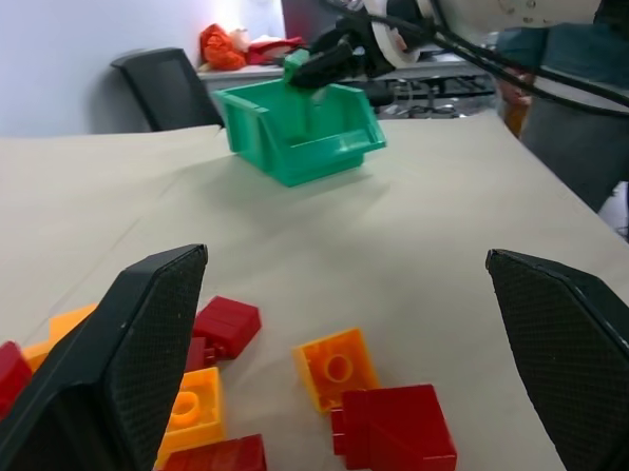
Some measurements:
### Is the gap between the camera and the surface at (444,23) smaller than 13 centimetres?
no

